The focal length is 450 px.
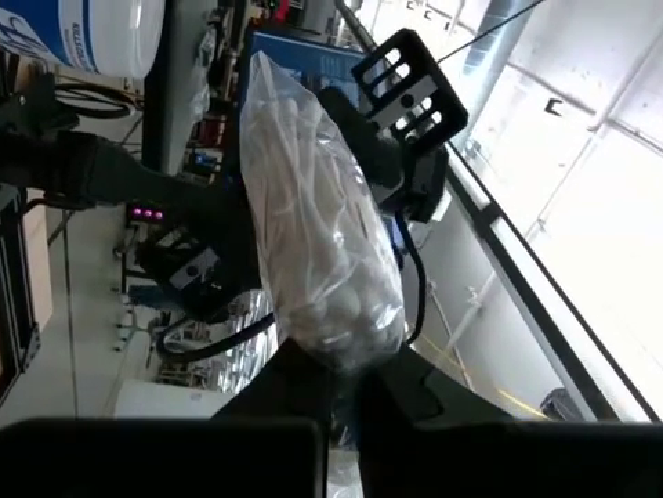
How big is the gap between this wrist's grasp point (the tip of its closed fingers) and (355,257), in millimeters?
26

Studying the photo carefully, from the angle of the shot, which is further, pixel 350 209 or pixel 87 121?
pixel 87 121

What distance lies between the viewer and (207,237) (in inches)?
9.75

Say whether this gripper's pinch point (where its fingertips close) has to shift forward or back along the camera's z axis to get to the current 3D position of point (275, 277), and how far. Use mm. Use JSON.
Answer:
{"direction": "back", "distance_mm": 18}

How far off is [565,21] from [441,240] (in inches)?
75.81

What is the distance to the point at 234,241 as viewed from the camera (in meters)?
0.245

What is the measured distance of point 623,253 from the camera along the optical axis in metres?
2.685

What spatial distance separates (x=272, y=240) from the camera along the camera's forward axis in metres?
0.095

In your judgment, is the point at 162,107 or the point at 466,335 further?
the point at 466,335

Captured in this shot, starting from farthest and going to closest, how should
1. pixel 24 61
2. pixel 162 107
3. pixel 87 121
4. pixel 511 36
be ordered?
pixel 511 36 → pixel 87 121 → pixel 162 107 → pixel 24 61

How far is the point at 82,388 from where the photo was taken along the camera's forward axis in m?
4.159

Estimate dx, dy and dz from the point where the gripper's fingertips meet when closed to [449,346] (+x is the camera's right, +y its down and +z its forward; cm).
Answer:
(99.2, 80.9, 379.6)

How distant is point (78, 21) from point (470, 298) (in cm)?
375.7

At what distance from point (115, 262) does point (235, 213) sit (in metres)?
4.834

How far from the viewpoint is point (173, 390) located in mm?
5767

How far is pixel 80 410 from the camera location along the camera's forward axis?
4.234 m

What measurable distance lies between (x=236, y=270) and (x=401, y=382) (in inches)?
7.79

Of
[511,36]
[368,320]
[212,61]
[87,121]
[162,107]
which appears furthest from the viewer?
[511,36]

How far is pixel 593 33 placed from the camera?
307.1 cm

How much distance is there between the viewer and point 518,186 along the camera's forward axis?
351.0cm

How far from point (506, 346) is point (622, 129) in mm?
1556

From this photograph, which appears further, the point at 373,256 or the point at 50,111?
the point at 50,111

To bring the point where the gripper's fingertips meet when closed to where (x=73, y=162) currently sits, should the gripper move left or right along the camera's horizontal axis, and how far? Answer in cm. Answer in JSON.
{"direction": "left", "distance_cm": 29.1}

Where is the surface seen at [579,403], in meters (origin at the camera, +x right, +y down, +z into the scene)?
(0.817, 0.511, 1.549)

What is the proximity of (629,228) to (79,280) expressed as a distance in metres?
3.923

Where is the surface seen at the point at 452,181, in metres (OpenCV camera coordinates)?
(0.687, -0.385, 2.646)

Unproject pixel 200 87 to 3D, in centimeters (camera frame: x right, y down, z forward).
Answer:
(-34.9, -42.9, 117.0)
